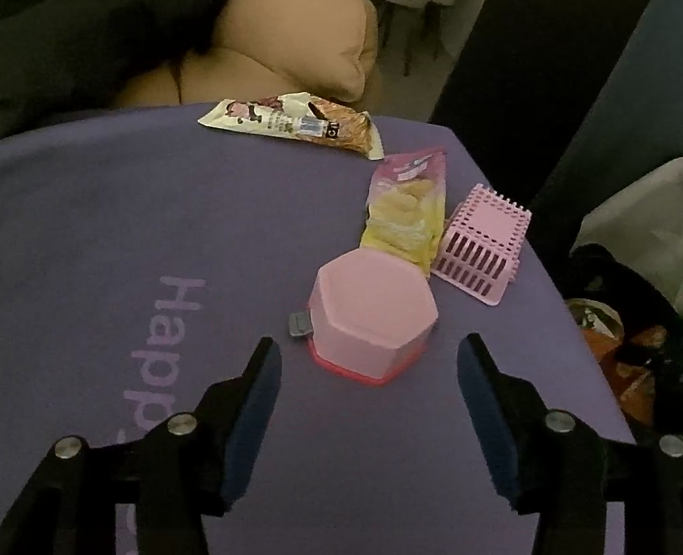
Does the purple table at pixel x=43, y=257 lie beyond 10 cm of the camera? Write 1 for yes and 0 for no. 1
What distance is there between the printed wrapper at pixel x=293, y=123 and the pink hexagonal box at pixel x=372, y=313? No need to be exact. ~19 cm
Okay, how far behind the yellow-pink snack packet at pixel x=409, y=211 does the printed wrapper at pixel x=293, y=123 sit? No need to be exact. ~4 cm
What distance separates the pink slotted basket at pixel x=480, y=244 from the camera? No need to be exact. ~24 cm
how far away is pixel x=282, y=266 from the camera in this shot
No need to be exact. ~24 cm
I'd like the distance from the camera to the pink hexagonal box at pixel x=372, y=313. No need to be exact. ~19 cm
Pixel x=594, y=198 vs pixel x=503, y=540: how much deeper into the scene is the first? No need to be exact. ~27 cm
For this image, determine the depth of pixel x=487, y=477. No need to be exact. ~18 cm
